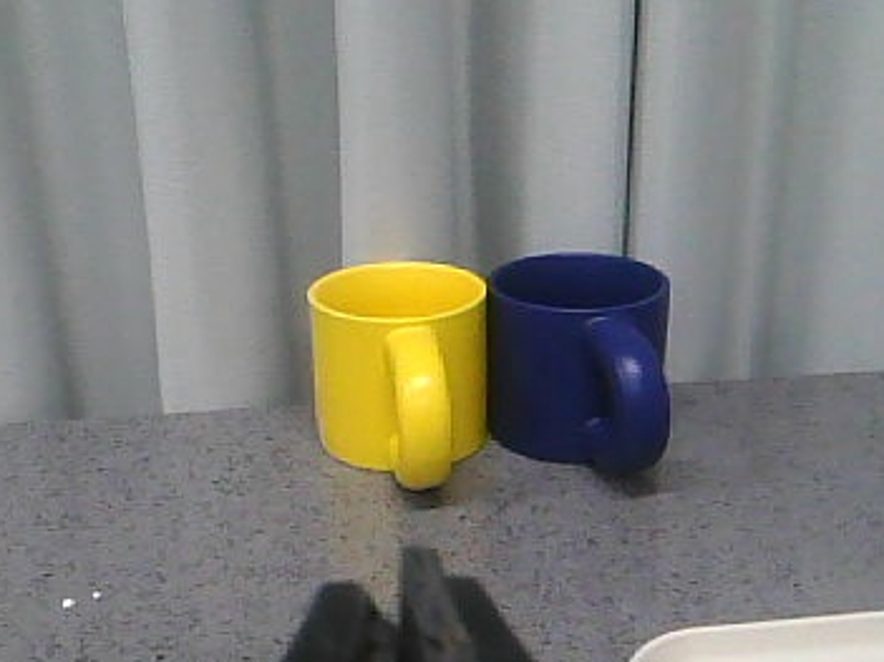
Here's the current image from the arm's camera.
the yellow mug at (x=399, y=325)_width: 83 millimeters
